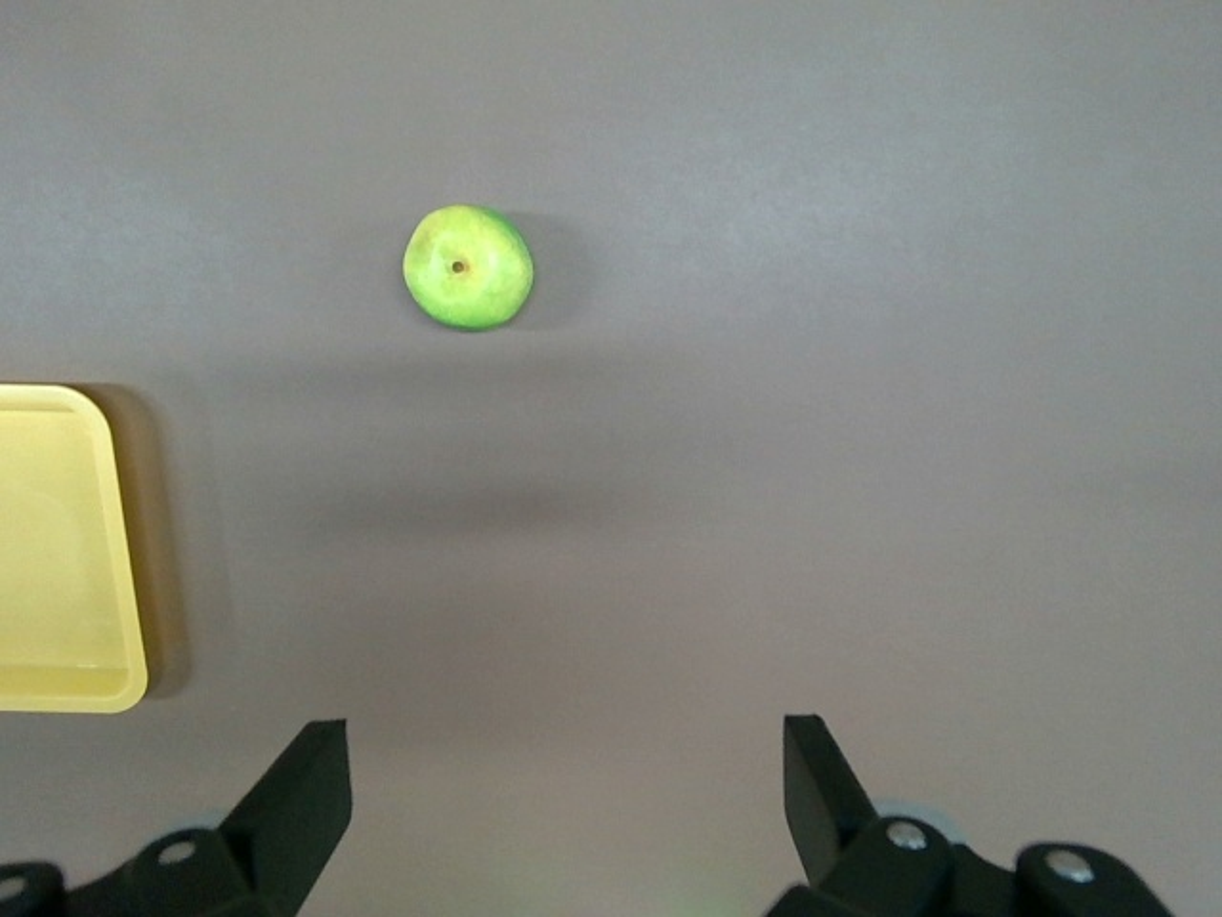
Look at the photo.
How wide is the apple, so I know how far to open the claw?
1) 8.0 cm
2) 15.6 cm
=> 1) 8.0 cm
